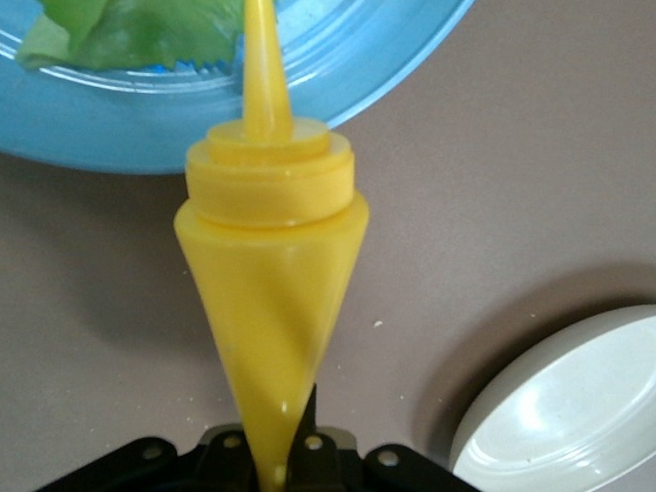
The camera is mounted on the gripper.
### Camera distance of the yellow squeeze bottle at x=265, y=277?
about 0.085 m

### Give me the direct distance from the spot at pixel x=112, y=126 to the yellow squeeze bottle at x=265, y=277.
about 0.076 m

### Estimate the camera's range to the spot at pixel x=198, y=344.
about 0.204 m

